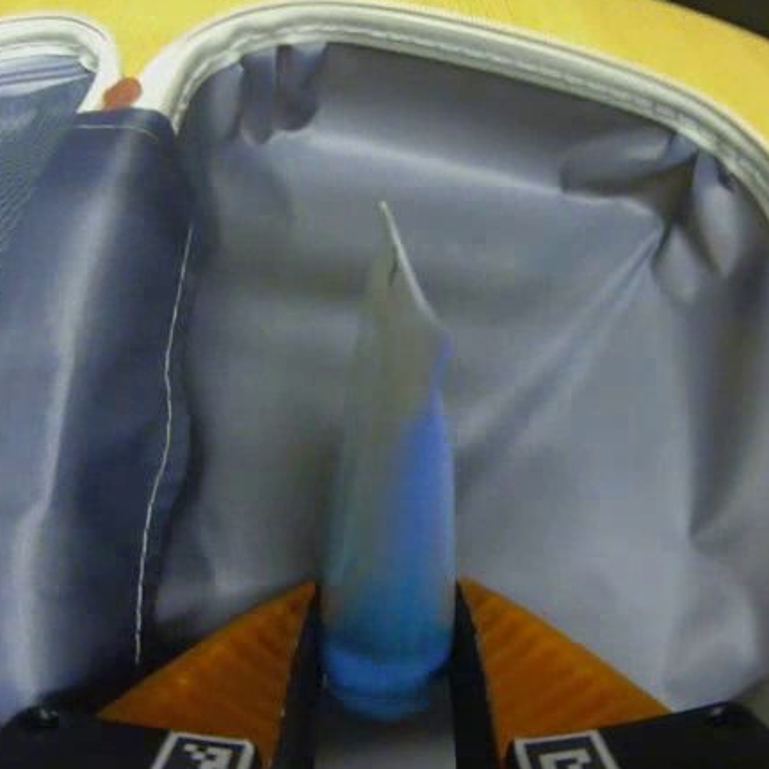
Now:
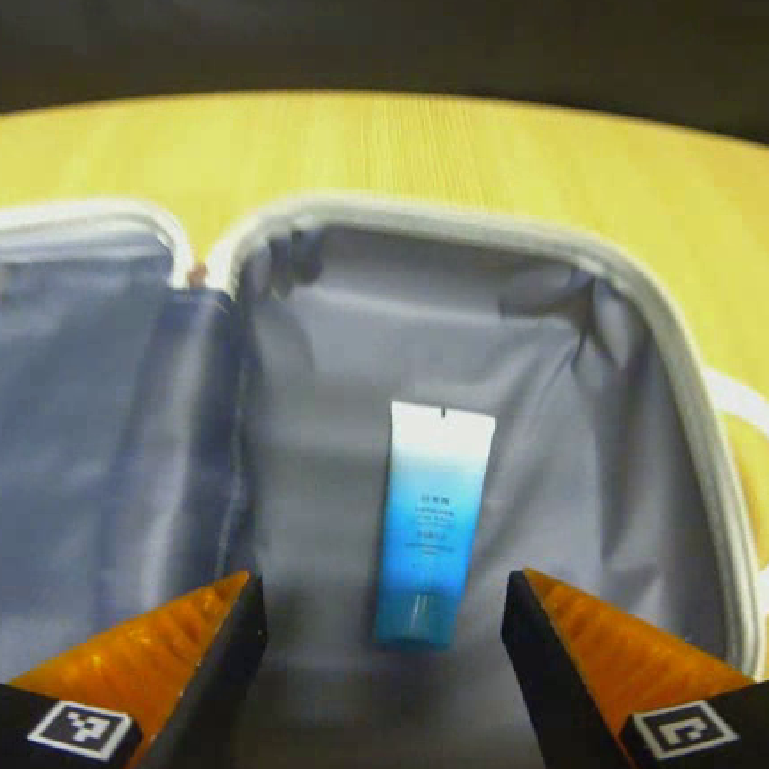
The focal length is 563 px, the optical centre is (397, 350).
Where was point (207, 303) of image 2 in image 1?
[131, 131]
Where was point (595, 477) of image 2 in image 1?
[684, 411]
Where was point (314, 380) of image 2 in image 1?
[291, 261]
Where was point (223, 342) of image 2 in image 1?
[150, 196]
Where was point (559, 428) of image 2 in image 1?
[629, 345]
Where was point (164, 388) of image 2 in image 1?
[35, 264]
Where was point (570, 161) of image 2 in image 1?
[621, 36]
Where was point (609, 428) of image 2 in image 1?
[707, 349]
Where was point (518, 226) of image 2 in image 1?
[603, 68]
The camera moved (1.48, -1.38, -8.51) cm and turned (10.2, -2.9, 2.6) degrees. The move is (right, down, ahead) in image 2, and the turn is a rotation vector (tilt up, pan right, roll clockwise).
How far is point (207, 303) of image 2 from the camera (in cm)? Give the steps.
Match in image 1: (131, 131)
Lens distortion: too large to triangulate
Depth by eye ≈ 20.3 cm
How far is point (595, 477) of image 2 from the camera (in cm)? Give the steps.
Match in image 1: (684, 411)
Lens distortion: too large to triangulate
Depth by eye ≈ 23.7 cm
